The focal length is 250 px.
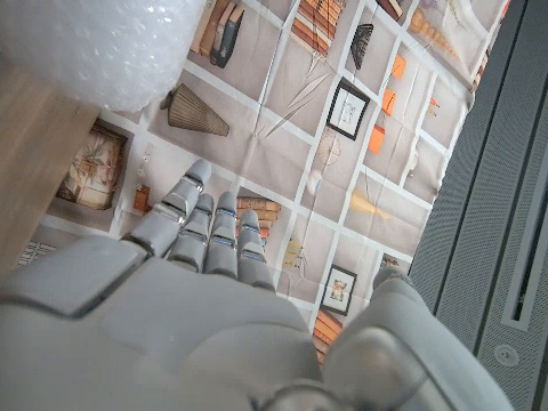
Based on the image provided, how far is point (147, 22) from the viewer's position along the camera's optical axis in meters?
0.129

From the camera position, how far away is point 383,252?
0.746 meters

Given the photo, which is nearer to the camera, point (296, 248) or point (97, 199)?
point (97, 199)

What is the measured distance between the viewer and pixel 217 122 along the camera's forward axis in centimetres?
52.5

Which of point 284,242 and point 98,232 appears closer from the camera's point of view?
point 98,232

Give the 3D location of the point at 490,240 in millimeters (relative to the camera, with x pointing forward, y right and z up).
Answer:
(1253, 1002, -153)

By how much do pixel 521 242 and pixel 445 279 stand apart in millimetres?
323

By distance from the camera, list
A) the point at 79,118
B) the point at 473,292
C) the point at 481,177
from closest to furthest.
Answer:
the point at 79,118, the point at 473,292, the point at 481,177

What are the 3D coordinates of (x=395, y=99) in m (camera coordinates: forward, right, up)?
(0.722, 0.325, 0.263)

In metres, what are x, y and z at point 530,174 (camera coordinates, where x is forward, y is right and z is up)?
(1.238, 1.153, 0.128)

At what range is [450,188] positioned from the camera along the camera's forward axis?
1479 millimetres

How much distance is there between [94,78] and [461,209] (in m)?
1.661

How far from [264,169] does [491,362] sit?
48.69 inches

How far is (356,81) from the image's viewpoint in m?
0.664

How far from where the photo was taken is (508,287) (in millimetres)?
1144

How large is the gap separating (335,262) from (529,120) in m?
1.330

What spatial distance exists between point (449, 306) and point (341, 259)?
92.9 cm

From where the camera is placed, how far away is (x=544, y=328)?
103.4 cm

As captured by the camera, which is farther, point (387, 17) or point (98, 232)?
point (387, 17)

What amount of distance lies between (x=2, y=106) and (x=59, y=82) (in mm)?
142

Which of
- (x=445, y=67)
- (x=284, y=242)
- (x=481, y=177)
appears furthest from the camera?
(x=481, y=177)

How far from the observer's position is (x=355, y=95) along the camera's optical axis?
2.185 ft

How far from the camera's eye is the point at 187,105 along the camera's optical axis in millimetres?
500
